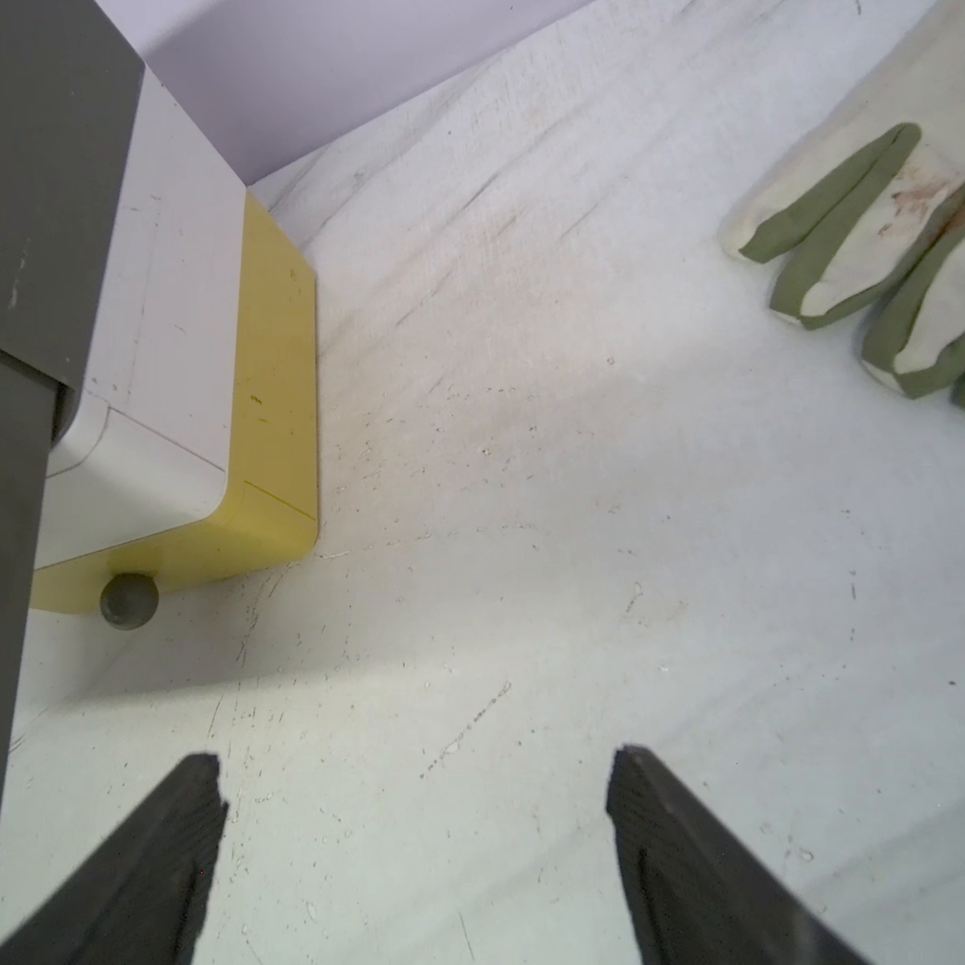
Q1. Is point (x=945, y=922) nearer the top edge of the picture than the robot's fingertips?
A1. No.

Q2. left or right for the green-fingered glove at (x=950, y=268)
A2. The green-fingered glove at (x=950, y=268)? right.

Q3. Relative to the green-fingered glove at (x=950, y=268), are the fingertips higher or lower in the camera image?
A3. In the camera image, the fingertips appear lower than the green-fingered glove at (x=950, y=268).

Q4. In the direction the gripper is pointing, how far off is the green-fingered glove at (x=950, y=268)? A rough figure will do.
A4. Approximately 16 centimeters.

